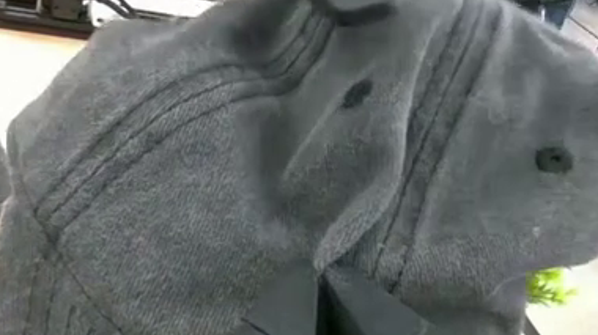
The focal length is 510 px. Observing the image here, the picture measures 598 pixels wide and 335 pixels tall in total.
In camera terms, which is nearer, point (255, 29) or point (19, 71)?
point (255, 29)

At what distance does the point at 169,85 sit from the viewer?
0.115 m

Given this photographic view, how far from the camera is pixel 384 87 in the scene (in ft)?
0.367

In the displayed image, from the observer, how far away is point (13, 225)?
112mm

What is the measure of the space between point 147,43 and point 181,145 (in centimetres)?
3.1

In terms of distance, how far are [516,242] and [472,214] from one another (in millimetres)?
11

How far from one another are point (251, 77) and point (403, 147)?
38 millimetres

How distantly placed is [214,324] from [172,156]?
0.123 feet

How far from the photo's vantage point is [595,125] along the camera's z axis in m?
0.118

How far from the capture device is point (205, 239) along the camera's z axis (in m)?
0.107

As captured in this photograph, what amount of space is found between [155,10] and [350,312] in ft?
2.419

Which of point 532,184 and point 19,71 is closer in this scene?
point 532,184

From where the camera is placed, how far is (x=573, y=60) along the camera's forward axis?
121 mm

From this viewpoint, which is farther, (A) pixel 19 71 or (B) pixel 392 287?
(A) pixel 19 71

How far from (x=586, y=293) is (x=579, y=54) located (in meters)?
2.126

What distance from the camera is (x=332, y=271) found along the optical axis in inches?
3.80

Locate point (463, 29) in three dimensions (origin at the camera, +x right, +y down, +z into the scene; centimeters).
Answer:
(3.6, -3.1, 11.9)

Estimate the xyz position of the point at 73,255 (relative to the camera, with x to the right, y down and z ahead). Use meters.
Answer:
(-0.049, 0.019, 0.107)

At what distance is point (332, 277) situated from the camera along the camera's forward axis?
0.092 meters

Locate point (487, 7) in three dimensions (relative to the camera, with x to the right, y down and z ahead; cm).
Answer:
(4.2, -3.6, 12.0)

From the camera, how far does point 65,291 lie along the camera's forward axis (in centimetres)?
10.7
